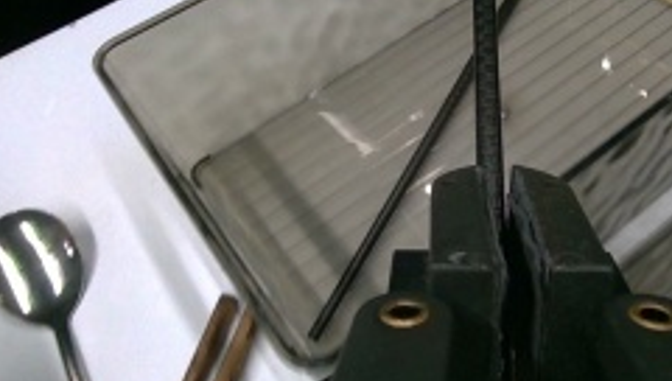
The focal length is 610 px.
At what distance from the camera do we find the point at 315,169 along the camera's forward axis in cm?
27.9

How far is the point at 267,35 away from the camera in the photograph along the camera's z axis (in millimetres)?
271

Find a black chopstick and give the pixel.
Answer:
(485, 46)

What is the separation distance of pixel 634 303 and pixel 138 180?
266mm

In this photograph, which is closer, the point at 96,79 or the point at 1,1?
the point at 96,79

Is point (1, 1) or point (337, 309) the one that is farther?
point (1, 1)

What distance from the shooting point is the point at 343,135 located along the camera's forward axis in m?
0.286

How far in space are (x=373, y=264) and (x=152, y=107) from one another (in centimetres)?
11.1

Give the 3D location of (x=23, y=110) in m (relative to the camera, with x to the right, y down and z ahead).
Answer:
(-0.161, -0.042, 0.346)

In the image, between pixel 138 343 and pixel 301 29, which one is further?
pixel 301 29

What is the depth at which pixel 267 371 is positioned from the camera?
233 millimetres

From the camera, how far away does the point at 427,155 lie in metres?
0.267

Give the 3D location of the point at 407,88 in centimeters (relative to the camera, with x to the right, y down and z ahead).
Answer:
(3.5, -4.9, 29.2)

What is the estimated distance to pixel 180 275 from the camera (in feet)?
0.871

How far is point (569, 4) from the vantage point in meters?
0.299

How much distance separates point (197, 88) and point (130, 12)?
0.136m

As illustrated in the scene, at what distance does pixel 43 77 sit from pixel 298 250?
0.639ft

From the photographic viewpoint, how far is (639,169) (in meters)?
0.190
